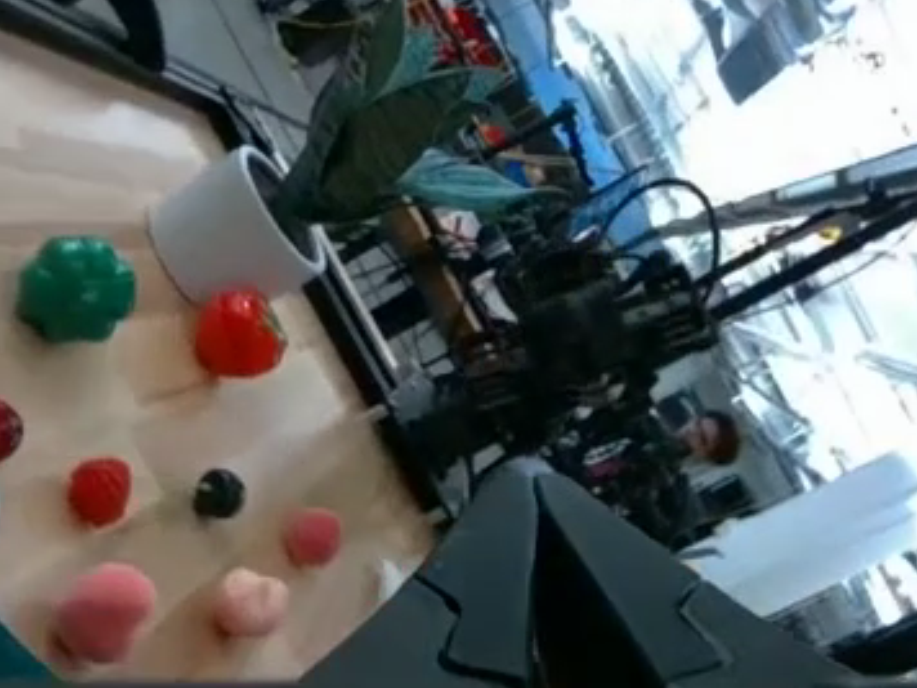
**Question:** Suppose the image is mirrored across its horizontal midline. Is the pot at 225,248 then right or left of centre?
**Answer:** left

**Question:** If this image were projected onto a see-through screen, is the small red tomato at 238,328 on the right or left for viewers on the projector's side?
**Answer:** left

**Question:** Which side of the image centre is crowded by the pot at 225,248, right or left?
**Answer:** left

